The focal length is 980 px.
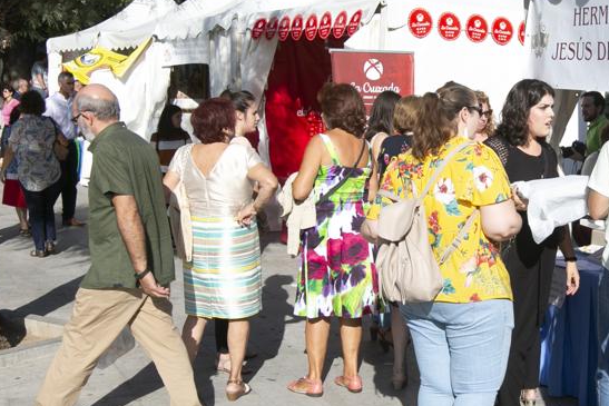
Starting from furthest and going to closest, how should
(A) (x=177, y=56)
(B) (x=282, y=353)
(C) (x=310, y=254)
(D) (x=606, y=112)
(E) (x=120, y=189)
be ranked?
1. (A) (x=177, y=56)
2. (D) (x=606, y=112)
3. (B) (x=282, y=353)
4. (C) (x=310, y=254)
5. (E) (x=120, y=189)

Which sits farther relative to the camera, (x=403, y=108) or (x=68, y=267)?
(x=68, y=267)

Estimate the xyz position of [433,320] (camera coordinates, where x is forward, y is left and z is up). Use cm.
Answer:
(400, -53, -48)

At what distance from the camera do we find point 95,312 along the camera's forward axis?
4.84 metres

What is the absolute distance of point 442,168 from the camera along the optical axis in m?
3.88

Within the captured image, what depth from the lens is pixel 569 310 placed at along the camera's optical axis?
208 inches

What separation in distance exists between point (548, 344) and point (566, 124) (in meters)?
2.05

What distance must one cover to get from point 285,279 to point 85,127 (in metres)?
4.55

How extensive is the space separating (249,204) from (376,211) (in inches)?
59.8

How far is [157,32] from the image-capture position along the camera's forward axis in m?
15.1

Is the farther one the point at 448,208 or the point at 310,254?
the point at 310,254

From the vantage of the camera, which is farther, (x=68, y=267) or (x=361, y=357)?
(x=68, y=267)

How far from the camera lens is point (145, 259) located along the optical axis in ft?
15.6

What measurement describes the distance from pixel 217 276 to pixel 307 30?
5819mm

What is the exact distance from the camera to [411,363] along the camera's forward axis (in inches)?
259

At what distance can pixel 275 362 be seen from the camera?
21.6 feet

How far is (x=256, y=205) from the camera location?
17.8 ft

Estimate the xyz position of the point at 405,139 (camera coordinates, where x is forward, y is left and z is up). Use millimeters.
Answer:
(5557, -575, 360)

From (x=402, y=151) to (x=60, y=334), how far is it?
9.90ft

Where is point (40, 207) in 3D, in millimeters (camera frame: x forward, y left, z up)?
(10529, 2604, -33)

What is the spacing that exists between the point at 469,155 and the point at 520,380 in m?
1.62

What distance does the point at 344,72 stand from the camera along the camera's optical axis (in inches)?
355

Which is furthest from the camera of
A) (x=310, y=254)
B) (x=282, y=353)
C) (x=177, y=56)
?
(x=177, y=56)
